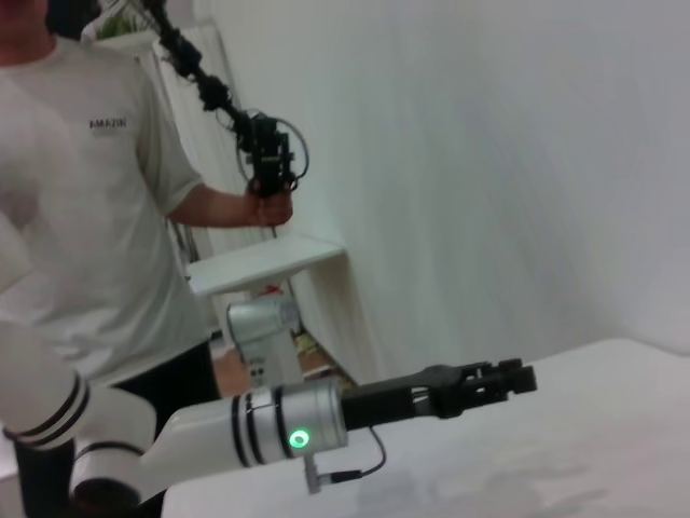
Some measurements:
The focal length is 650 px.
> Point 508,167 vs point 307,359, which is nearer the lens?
Point 508,167.
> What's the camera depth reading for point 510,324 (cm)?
116.3 cm.
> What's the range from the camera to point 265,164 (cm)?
102.3 cm.
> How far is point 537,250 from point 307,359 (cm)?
238.3 cm.
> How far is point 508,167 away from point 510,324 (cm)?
29.8 cm.
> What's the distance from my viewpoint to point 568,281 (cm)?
95.3 cm.
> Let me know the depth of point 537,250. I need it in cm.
100.8 cm.
